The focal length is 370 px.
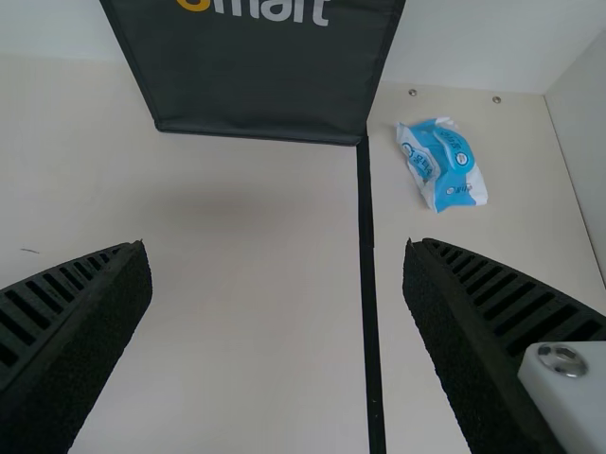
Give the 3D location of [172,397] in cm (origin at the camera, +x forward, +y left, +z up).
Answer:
(38.1, 13.5, -17.7)

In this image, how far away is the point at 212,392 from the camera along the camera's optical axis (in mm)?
386

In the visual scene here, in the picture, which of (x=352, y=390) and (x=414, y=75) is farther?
(x=414, y=75)

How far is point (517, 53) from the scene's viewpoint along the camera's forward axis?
543mm

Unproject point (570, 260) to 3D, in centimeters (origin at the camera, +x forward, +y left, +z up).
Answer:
(48.6, -35.3, -4.5)

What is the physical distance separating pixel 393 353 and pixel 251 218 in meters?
0.234

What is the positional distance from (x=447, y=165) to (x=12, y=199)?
1.790 ft

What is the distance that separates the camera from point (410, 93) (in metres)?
0.591

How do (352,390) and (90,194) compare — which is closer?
(352,390)

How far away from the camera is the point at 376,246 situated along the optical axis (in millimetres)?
473

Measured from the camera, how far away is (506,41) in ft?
1.729

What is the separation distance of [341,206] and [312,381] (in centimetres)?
21.9

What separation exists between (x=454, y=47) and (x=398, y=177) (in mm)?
213

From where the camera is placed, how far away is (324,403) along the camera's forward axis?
1.279ft

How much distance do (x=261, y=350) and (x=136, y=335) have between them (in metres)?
0.137

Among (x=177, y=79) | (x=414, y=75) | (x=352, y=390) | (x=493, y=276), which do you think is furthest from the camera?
(x=414, y=75)

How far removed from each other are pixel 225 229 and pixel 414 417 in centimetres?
30.2

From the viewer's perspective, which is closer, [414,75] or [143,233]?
[143,233]

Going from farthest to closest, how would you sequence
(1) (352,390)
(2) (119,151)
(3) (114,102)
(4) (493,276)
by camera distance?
(3) (114,102) > (2) (119,151) > (1) (352,390) > (4) (493,276)

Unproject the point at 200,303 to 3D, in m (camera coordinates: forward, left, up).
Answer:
(0.425, 0.118, -0.087)

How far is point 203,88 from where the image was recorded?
0.456m

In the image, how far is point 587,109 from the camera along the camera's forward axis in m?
0.522

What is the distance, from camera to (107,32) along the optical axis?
52.9 cm
